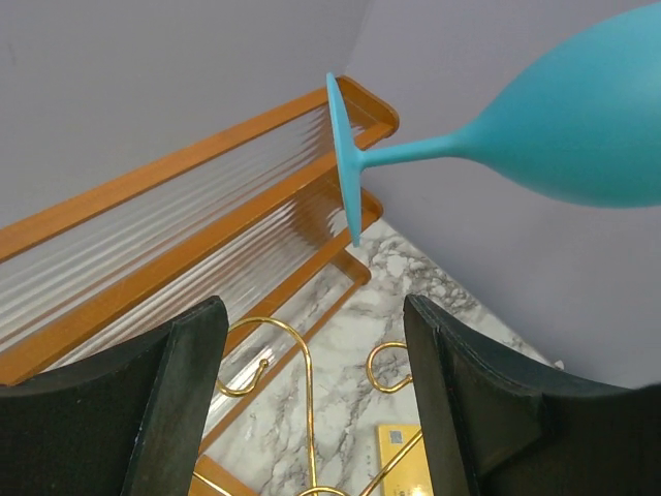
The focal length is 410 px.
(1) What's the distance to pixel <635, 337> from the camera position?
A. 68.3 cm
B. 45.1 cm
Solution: A
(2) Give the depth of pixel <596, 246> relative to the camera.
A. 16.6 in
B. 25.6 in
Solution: B
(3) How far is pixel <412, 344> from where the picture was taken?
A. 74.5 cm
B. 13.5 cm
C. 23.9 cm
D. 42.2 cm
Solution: B
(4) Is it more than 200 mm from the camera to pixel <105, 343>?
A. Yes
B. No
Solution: A
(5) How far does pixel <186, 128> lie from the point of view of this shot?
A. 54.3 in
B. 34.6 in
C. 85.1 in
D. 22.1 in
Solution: D
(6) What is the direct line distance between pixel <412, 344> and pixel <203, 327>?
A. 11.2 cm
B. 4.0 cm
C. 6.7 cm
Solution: C
